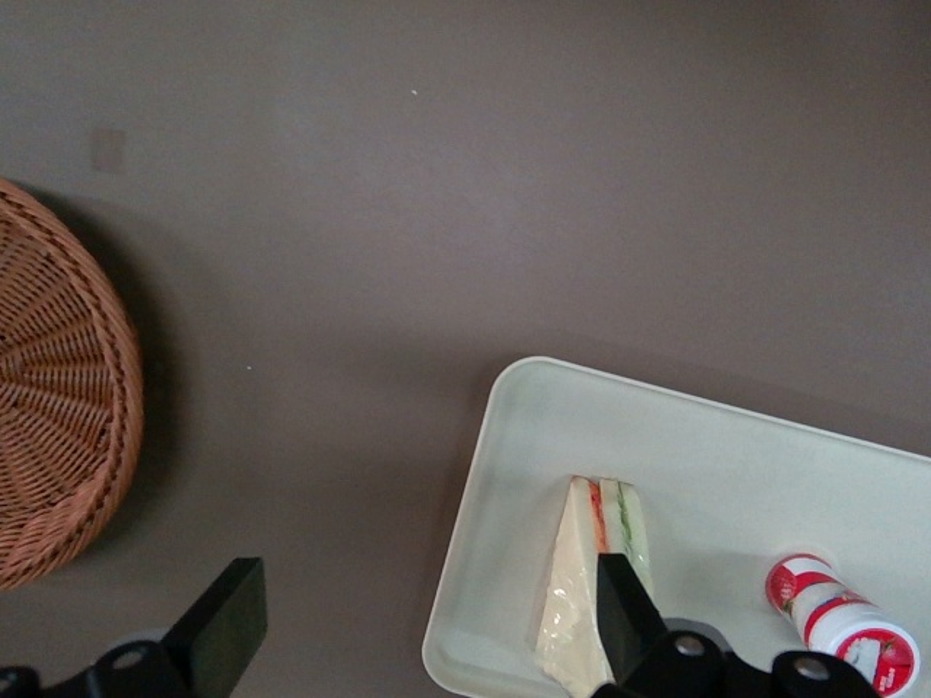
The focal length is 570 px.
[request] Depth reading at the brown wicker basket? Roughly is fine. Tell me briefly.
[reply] Around 397 millimeters.
